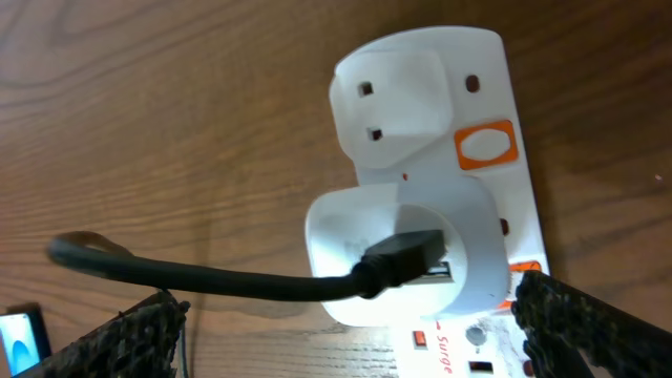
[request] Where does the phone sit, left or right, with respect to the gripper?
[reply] left
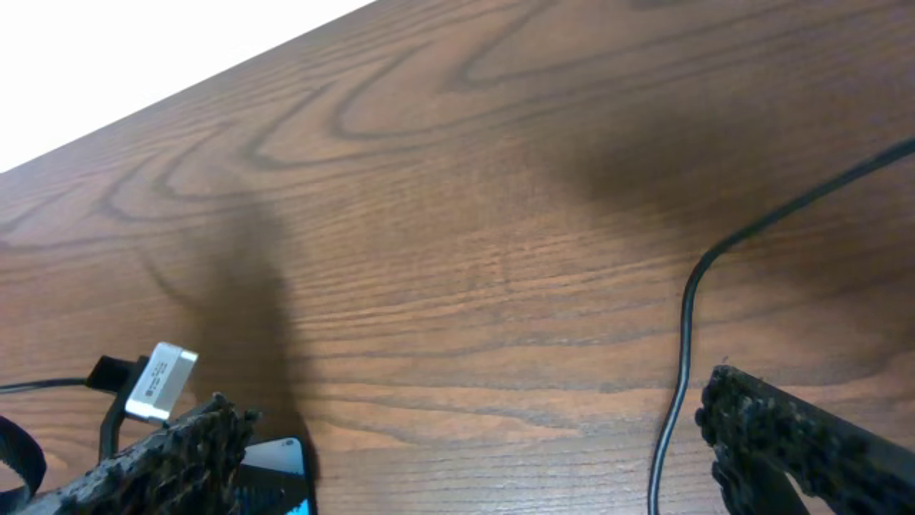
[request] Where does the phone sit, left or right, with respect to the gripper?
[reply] left
